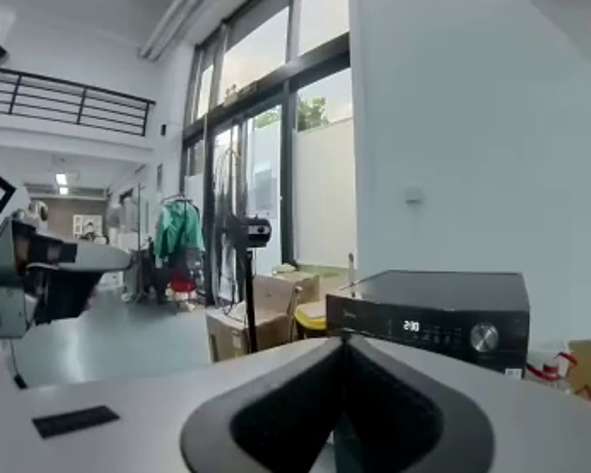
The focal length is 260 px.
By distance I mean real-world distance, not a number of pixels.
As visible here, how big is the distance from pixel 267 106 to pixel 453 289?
274.5 cm

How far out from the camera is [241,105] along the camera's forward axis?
2.976 m

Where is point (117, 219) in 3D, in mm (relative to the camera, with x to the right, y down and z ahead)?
(-3382, -260, 4597)

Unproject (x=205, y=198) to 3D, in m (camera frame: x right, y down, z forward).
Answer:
(-1.251, -0.503, 3.581)

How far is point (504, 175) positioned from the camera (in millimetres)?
992

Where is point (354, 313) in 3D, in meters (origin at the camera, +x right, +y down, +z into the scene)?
(0.174, 0.239, 0.769)

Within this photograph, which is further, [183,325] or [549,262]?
[183,325]

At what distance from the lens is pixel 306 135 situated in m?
2.391

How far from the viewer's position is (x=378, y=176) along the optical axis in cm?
150.4

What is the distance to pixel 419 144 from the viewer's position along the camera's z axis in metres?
1.306

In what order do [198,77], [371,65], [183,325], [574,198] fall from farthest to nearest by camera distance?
[198,77] → [183,325] → [371,65] → [574,198]

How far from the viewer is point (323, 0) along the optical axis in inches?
86.33

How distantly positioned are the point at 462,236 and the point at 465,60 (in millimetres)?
1027

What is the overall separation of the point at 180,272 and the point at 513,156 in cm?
352.6

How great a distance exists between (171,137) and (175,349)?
11.389ft

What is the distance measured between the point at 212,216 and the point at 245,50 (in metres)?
2.376

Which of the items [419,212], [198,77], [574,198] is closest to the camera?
[574,198]

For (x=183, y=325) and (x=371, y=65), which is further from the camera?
(x=183, y=325)

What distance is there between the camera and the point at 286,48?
247.7 cm

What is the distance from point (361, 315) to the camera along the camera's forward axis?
750 millimetres

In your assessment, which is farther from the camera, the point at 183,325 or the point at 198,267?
the point at 198,267

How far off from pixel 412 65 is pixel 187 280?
3.291 metres

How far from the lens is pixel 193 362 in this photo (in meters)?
2.005
